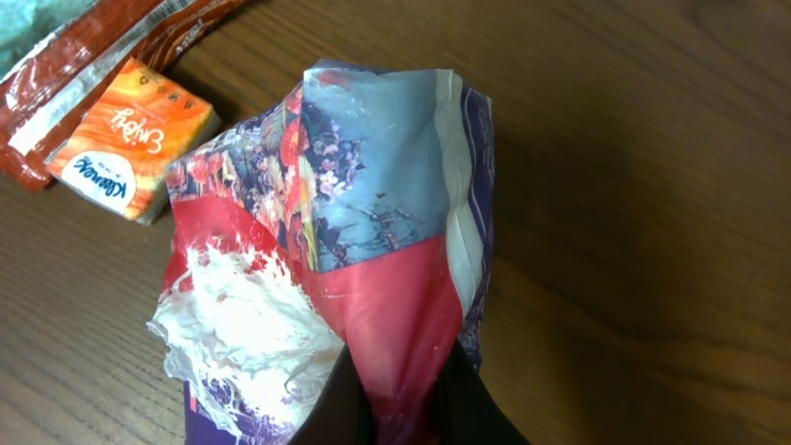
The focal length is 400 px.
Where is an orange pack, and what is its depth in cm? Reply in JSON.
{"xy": [146, 122], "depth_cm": 20.3}
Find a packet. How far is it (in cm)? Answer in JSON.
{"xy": [339, 189], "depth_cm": 6.1}
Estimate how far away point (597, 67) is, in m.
0.276
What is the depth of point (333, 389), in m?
0.068
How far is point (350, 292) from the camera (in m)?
0.063
